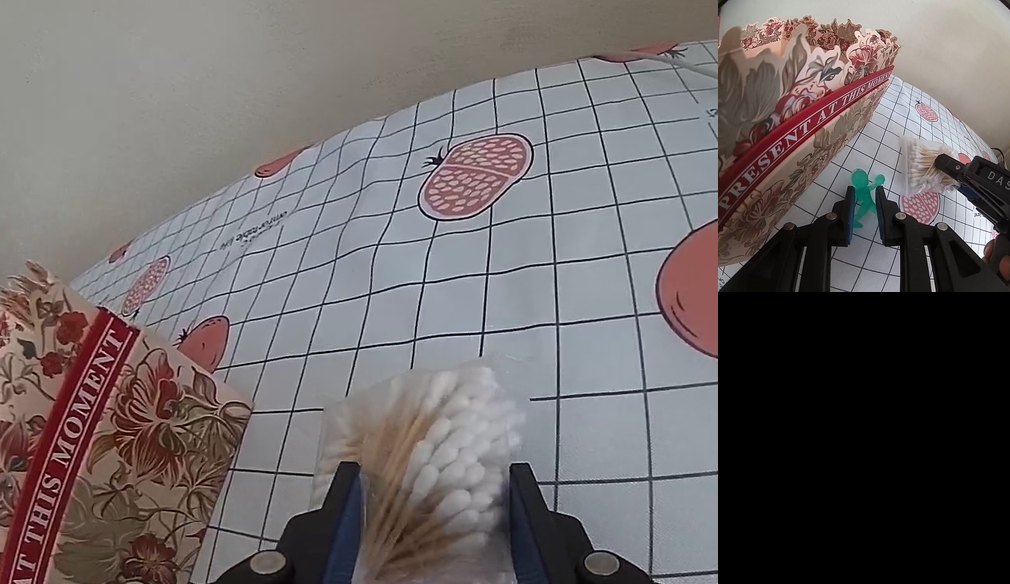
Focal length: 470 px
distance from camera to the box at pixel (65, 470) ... 5.7 inches
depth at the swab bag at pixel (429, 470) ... 4.4 inches
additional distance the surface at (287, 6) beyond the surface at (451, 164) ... 3.6 inches
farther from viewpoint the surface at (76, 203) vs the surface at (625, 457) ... the surface at (76, 203)
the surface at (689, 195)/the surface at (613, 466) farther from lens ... the surface at (689, 195)
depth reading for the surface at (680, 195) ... 6.3 inches
